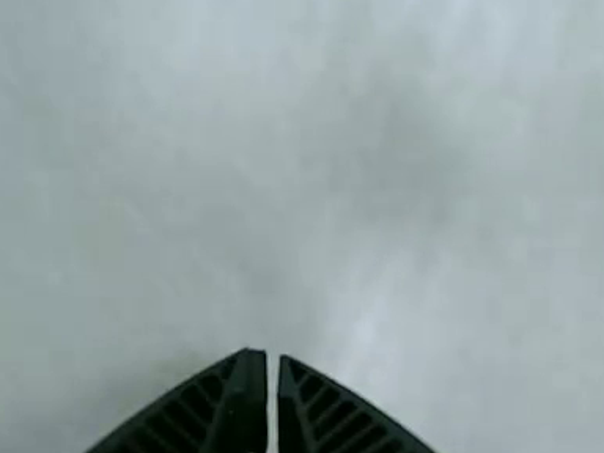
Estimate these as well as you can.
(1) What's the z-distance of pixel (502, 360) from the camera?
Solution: Approximately 13.4 centimetres.
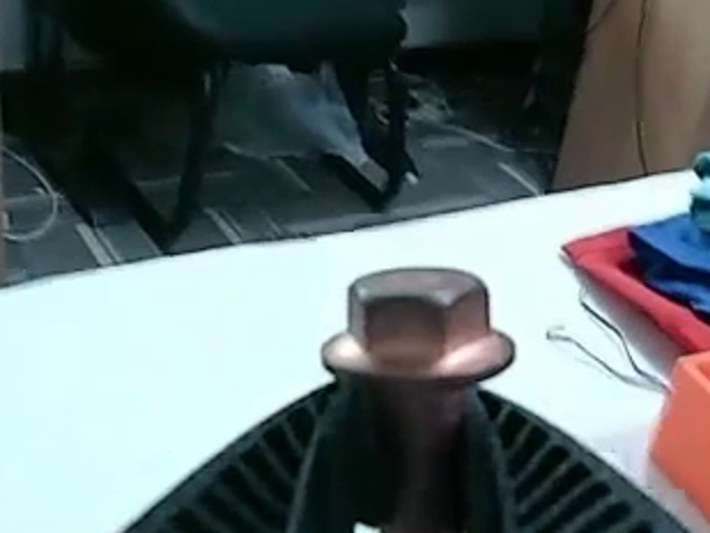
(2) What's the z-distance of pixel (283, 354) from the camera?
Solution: Approximately 49.9 centimetres.
